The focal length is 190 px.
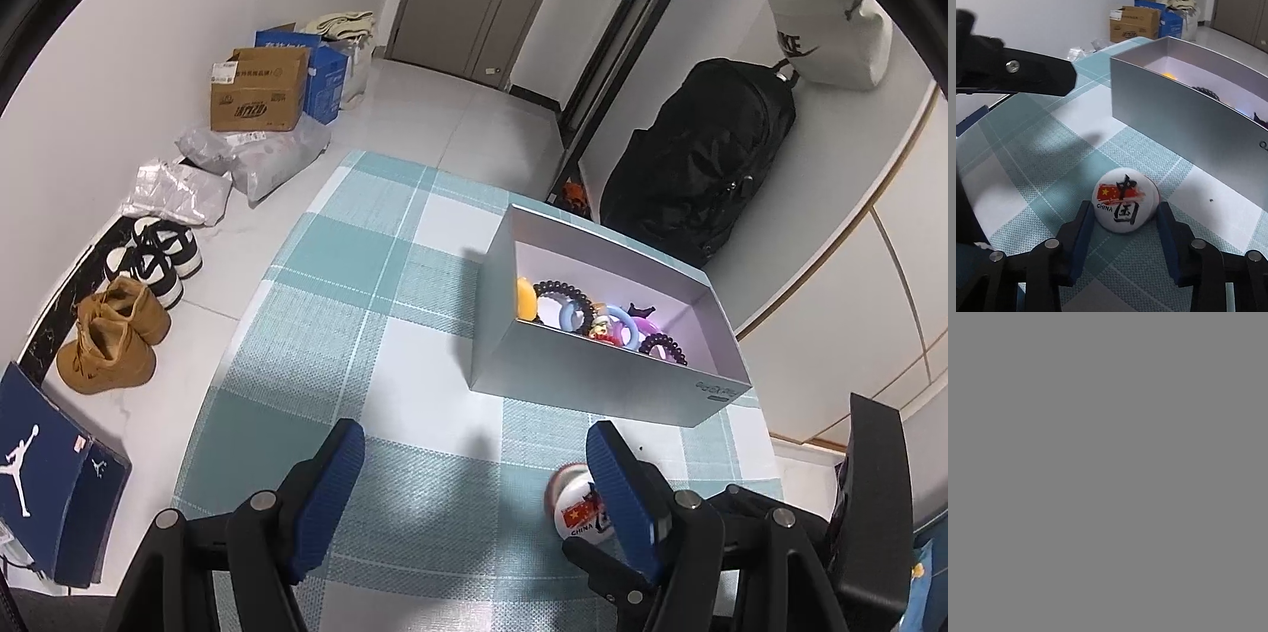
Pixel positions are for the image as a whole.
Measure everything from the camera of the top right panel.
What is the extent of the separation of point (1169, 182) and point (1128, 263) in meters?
0.066

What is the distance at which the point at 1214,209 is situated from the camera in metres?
0.121

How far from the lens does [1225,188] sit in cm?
13.0

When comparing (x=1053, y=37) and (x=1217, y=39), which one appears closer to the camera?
(x=1053, y=37)

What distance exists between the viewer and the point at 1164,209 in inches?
4.05

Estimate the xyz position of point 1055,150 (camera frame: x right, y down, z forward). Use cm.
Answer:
(-4.9, -0.5, 16.2)

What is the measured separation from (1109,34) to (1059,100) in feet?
3.670

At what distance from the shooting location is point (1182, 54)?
18.2 centimetres

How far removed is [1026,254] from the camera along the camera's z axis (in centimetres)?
7.2

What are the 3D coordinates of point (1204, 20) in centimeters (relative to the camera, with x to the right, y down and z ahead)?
(111.9, -171.8, 177.2)

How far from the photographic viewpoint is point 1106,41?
103.3cm

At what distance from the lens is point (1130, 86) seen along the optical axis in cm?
14.3

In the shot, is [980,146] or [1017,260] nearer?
[1017,260]

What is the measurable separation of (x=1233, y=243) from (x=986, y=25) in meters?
0.996

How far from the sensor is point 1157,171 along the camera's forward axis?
145mm

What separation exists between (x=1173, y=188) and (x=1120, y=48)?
0.266m

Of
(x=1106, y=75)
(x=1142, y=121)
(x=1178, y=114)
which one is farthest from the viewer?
(x=1106, y=75)
